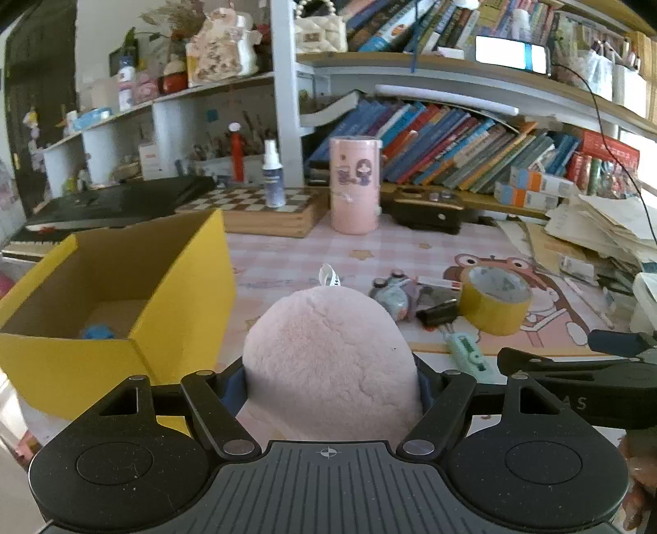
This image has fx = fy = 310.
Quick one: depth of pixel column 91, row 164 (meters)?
0.781 m

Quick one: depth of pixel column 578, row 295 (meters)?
0.353 m

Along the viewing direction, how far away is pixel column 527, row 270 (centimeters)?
41.3 cm

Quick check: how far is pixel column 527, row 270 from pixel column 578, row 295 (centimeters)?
9.6 cm

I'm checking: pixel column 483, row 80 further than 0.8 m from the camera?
no

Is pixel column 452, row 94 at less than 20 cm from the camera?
no

